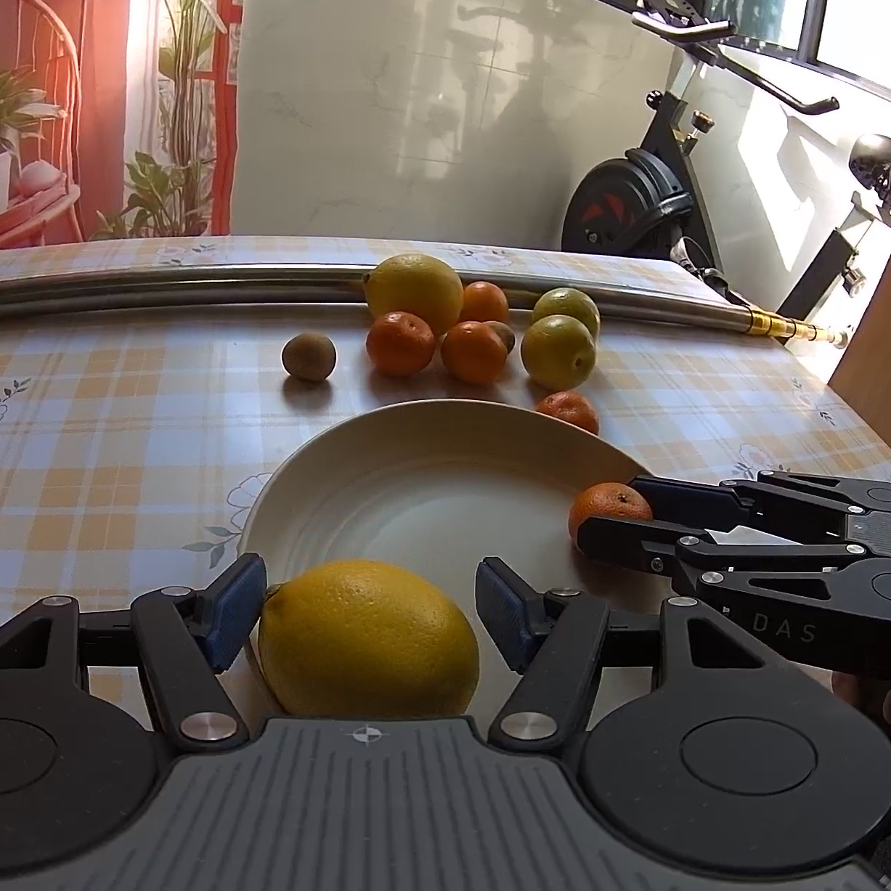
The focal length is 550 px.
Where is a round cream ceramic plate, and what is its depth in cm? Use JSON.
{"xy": [433, 486], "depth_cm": 24.0}
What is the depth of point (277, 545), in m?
0.190
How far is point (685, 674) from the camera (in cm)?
6.5
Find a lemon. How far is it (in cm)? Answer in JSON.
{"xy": [412, 282], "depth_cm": 31.5}
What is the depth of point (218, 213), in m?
1.138
